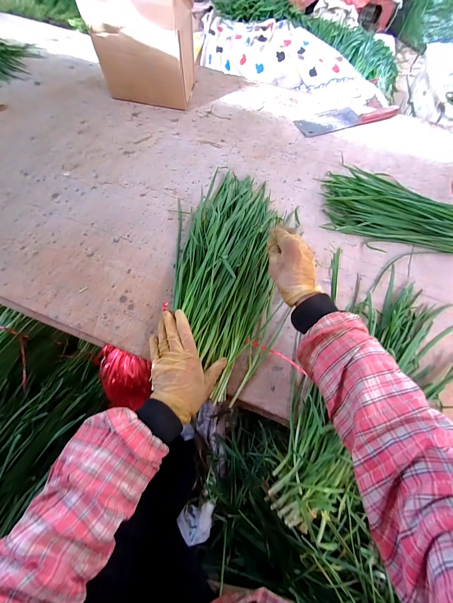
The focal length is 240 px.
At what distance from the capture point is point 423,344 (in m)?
0.435

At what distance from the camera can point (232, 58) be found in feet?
3.489

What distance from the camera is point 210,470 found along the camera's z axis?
54.7 centimetres

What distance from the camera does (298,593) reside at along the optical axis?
0.417m

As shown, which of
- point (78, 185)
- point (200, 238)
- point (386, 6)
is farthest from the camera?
point (386, 6)

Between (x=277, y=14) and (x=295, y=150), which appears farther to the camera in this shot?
(x=277, y=14)

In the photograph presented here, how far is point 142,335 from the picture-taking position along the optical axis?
429 millimetres

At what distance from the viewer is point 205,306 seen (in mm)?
415

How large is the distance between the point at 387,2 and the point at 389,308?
6.327 feet

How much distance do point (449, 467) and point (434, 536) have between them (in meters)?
0.055

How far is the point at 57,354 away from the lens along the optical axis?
0.628m

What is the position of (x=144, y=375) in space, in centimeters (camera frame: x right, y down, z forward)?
(-14.3, 13.0, 42.0)

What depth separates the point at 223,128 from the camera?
66.7cm

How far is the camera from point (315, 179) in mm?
596

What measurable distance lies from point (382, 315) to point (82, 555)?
543 mm

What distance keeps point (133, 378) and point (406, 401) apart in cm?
37.9

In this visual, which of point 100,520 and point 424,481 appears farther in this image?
point 100,520

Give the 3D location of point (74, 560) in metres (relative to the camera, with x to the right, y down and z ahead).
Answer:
(-0.146, 0.249, 0.231)

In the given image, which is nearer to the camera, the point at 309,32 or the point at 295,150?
the point at 295,150

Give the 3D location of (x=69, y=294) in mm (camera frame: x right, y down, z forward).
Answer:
(-297, -14, 455)

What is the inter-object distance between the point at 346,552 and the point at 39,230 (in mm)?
830

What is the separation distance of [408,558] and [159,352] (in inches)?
13.54

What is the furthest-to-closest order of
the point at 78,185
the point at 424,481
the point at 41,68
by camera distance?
the point at 41,68
the point at 78,185
the point at 424,481
